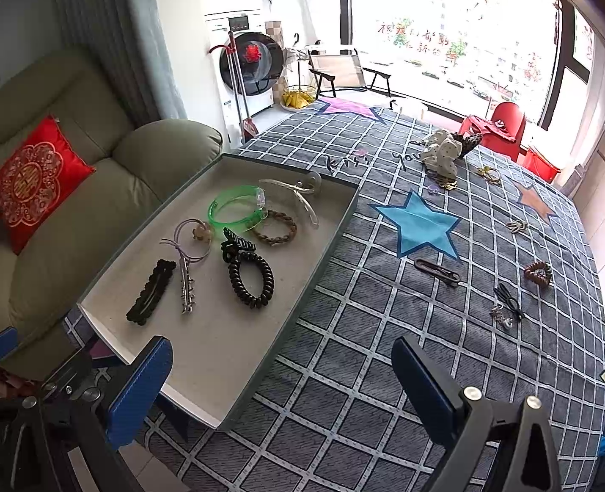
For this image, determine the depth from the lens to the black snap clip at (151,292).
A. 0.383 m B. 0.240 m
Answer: B.
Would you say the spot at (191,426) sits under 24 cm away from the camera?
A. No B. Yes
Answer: B.
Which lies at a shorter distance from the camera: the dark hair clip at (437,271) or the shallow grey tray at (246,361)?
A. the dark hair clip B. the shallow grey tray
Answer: B.
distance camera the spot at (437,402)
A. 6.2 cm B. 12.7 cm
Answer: A.
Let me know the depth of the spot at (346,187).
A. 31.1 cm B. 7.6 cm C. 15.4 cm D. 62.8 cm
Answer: A.
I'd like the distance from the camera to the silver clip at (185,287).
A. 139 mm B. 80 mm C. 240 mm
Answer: C.
